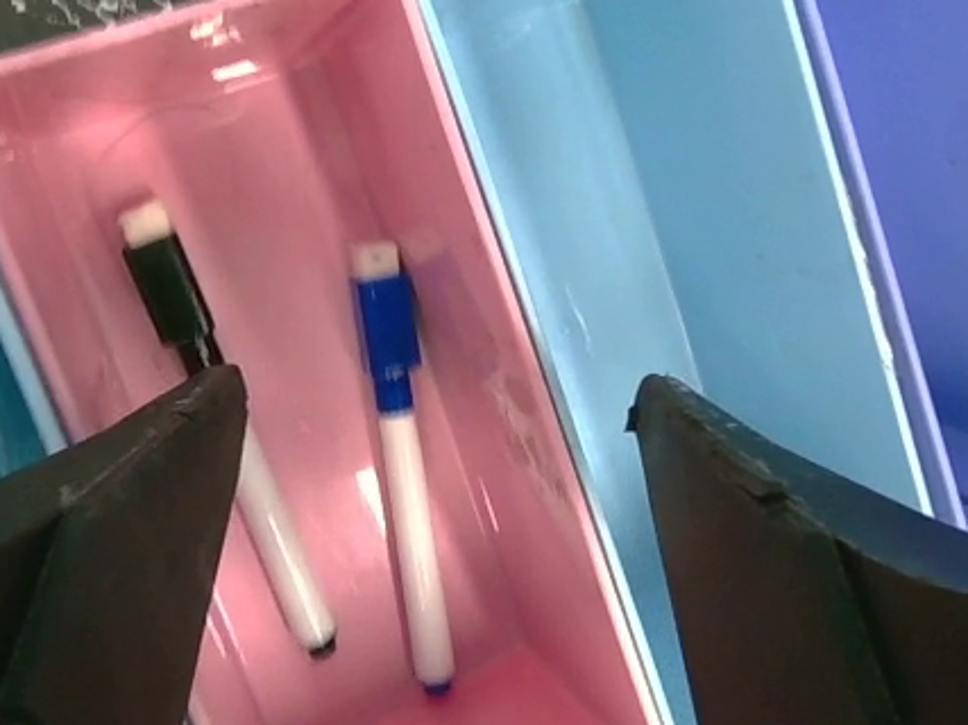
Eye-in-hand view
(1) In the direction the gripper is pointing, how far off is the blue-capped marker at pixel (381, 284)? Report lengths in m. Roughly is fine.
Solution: 0.05
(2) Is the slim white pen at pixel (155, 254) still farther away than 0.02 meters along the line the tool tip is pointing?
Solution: yes
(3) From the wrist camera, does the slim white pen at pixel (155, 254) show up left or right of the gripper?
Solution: left
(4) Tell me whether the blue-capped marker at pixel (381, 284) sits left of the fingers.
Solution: yes
